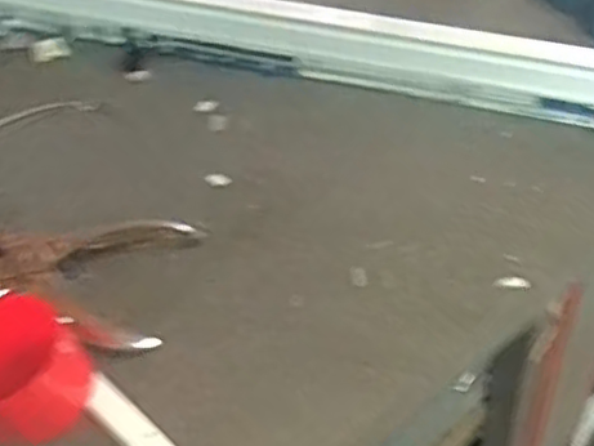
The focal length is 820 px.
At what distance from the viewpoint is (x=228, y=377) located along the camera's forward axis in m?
0.49

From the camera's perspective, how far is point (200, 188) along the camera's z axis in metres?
0.60

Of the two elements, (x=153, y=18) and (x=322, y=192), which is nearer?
(x=322, y=192)

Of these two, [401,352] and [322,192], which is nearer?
[401,352]

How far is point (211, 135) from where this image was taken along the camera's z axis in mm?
641

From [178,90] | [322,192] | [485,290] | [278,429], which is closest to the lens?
[278,429]

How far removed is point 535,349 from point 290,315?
0.24m

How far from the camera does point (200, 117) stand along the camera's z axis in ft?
2.14

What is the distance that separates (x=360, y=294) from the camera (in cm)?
51.7

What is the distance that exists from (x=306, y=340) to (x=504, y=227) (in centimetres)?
15.7

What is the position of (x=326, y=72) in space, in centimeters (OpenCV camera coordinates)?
(2.5, -12.6, 68.3)

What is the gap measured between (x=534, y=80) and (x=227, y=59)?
0.26m

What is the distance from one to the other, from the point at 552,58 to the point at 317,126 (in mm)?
189

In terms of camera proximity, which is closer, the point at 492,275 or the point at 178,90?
the point at 492,275

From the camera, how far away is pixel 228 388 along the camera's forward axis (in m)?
0.48

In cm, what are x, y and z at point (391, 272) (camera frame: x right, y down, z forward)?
(6.1, 3.2, 52.7)

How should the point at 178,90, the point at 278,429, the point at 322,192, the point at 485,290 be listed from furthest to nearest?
the point at 178,90
the point at 322,192
the point at 485,290
the point at 278,429

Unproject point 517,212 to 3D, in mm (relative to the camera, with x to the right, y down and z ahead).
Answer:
(152, -7, 550)

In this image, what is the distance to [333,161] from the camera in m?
0.61

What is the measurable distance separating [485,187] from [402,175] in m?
0.06

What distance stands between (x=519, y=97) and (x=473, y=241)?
14.8cm

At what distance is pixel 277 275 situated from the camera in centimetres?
53.4

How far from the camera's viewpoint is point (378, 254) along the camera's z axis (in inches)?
21.13
